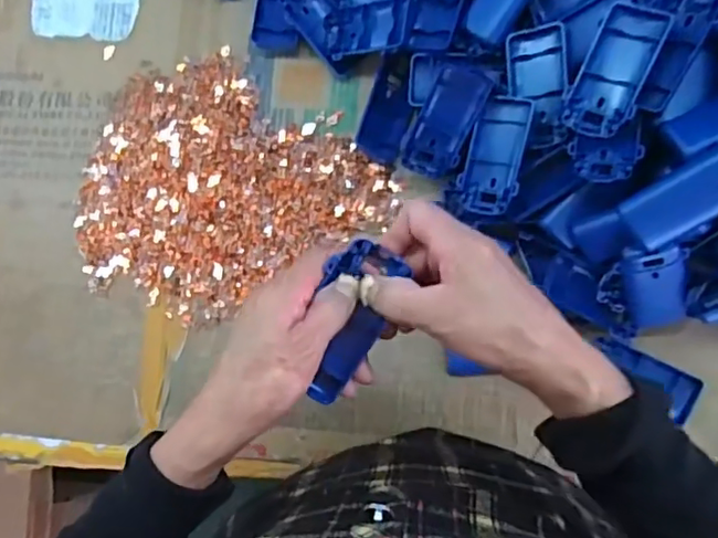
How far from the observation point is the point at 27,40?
0.663m

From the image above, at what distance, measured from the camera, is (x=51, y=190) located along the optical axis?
2.070 feet

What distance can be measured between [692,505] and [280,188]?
421 millimetres

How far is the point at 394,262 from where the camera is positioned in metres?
0.374

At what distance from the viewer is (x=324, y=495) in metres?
0.383

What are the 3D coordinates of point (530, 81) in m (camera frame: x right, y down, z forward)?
(0.141, -0.155, 0.563)

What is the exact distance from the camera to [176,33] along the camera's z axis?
652mm

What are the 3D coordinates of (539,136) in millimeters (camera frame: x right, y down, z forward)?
(150, -111, 568)

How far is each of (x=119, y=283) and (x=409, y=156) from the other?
302 mm

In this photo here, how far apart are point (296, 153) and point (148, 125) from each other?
0.152 meters

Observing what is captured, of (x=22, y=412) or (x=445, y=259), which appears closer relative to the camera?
(x=445, y=259)

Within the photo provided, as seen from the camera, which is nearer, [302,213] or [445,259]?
[445,259]

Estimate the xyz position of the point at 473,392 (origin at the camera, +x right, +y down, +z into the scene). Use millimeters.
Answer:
(103, 113, 594)

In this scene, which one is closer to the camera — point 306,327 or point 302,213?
point 306,327

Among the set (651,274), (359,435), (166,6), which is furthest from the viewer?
(166,6)

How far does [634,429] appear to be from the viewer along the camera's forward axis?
0.319 meters

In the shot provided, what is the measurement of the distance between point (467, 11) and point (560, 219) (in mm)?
193

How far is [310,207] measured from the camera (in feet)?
1.998

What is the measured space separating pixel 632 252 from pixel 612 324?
0.267 feet

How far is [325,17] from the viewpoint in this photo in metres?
0.627

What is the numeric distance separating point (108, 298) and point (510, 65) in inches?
16.76

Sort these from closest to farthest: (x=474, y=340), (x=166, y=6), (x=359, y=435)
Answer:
(x=474, y=340), (x=359, y=435), (x=166, y=6)

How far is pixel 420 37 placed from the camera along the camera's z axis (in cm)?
59.1
